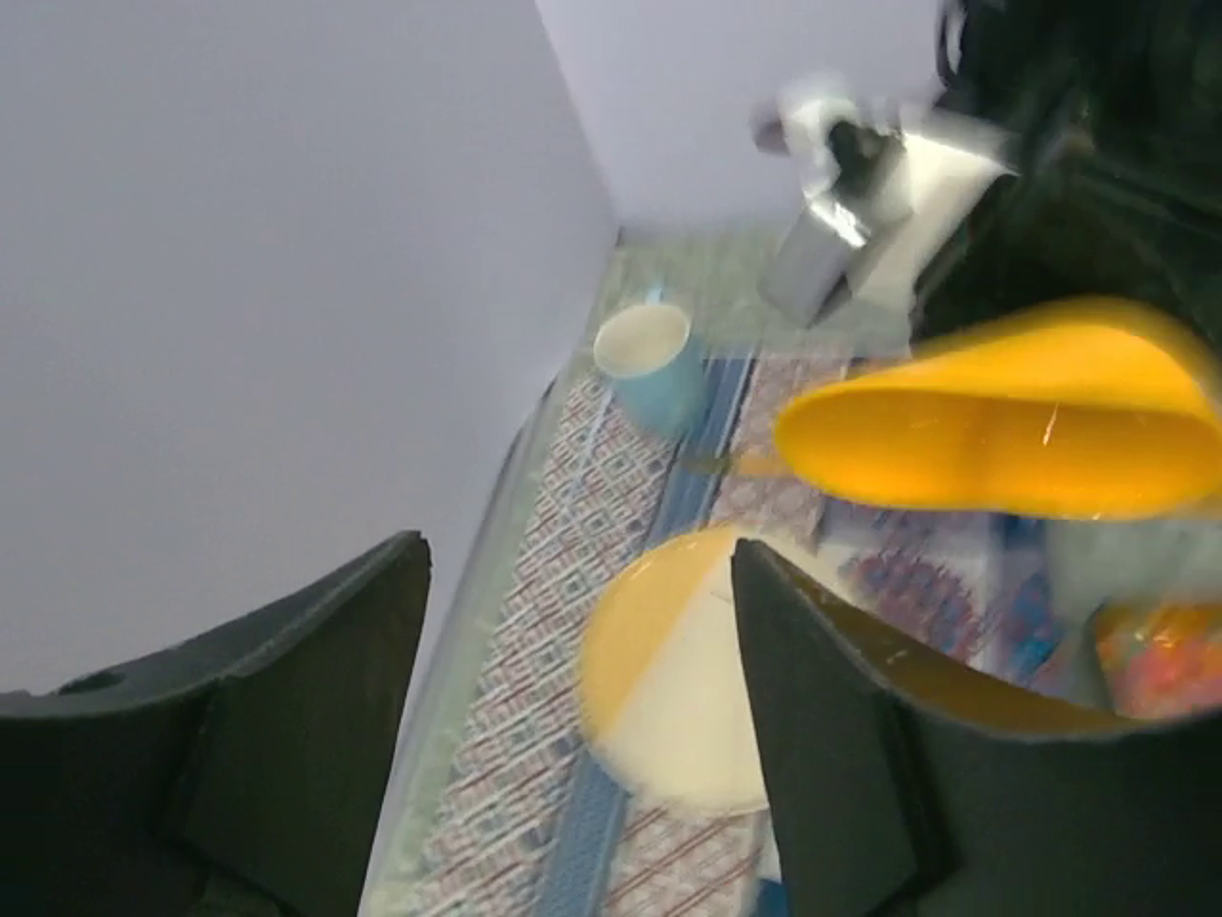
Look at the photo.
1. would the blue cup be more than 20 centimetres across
No.
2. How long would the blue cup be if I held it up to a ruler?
12.0 centimetres.
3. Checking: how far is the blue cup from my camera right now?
58.5 centimetres.
